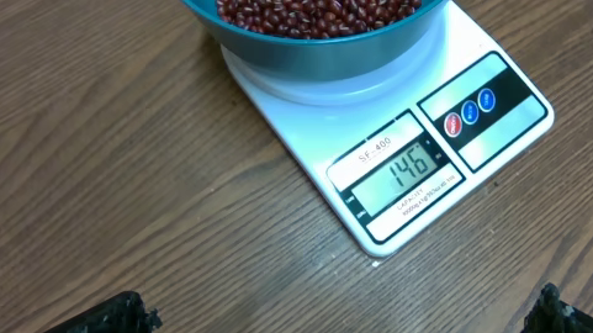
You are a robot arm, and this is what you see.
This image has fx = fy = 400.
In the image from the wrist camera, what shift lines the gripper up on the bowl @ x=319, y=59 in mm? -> 11 mm left, then 38 mm up
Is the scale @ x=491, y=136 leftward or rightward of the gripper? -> Right
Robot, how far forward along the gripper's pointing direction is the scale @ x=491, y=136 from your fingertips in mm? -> Roughly 162 mm
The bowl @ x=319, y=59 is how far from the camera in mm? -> Roughly 186 mm
